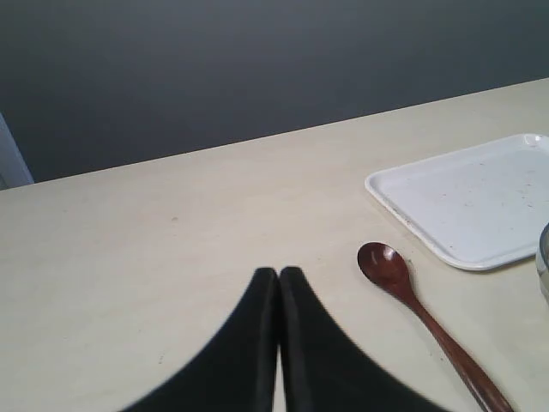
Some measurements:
Say whether the spoon @ [419, 307] is located less than 200 millimetres from the camera that shot this.
=> no
Could you check which is nearer to the camera, the point at [190, 258] or the point at [248, 100]?
=> That would be the point at [190, 258].
Give an estimate of the distance between the point at [538, 92] and the spoon @ [419, 307]. Use millimeters.
=> Around 572 millimetres, point to point.
Which is closer to the camera if you compare the point at [421, 85] and the point at [163, 358]?
=> The closer one is the point at [163, 358].
Estimate how far the point at [421, 85] lies from the point at [401, 368] in the physical scene. Use millimeters.
=> About 805 millimetres.
